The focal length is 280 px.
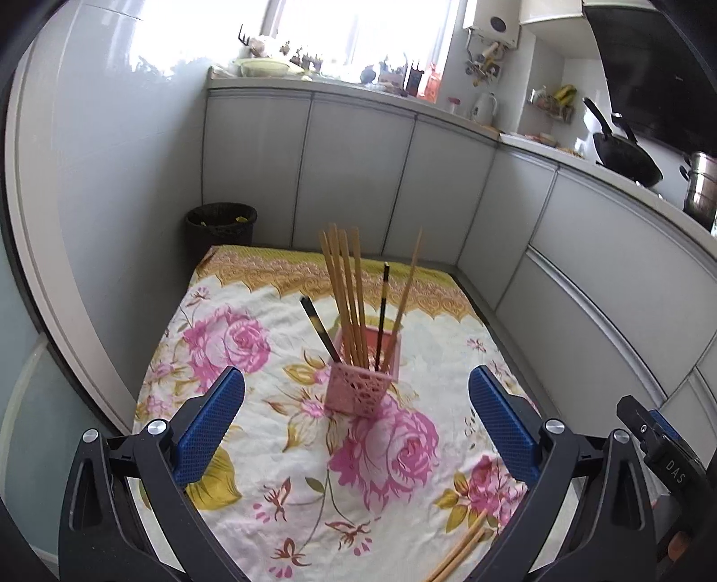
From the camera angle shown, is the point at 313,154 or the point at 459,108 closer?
the point at 313,154

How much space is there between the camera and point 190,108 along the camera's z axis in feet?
2.042

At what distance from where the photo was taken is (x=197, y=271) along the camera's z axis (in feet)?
1.759

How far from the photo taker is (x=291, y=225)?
43.02 inches

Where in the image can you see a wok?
[628,157]

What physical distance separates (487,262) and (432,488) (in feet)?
3.374

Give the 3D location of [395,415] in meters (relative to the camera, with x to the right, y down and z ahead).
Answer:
(0.050, 0.169, 0.355)

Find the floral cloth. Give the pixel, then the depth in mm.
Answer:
[251,394], 333 mm

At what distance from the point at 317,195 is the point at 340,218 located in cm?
14.1

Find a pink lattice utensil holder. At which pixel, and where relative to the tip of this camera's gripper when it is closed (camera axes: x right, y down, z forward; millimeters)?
[362, 388], offset (4, 76, 178)

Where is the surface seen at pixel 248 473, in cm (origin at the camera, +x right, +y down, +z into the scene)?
(-12.4, 20.1, 24.3)

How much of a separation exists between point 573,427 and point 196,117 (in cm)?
159.0

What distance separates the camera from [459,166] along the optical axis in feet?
3.404

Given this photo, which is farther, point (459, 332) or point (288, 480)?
point (459, 332)

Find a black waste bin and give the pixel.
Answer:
[222, 224]

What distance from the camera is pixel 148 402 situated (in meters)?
0.268

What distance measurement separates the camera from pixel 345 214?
1104 mm

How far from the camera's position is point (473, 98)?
126.6 centimetres

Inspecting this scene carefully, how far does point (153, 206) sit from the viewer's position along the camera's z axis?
0.573 meters

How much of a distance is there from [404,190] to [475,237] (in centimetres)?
40.5

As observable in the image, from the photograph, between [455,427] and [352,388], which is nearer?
[352,388]
